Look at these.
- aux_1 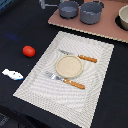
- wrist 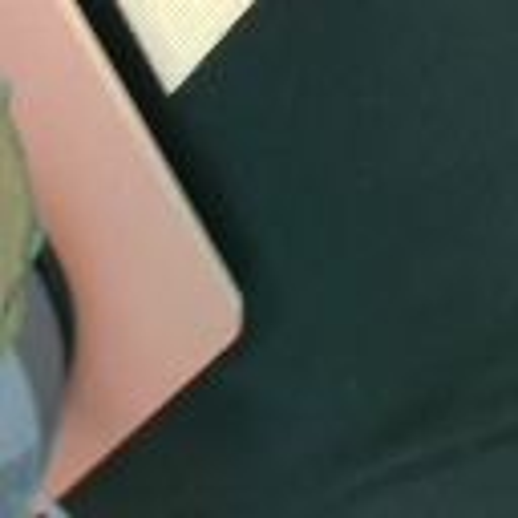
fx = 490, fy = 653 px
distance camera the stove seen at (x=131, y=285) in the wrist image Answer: 24.6 centimetres
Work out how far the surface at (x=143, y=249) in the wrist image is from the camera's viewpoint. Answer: 23.9 centimetres
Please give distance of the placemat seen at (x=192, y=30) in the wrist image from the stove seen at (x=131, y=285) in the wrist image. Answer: 9.7 centimetres
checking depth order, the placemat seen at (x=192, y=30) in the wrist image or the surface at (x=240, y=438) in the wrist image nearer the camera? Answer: the placemat seen at (x=192, y=30) in the wrist image
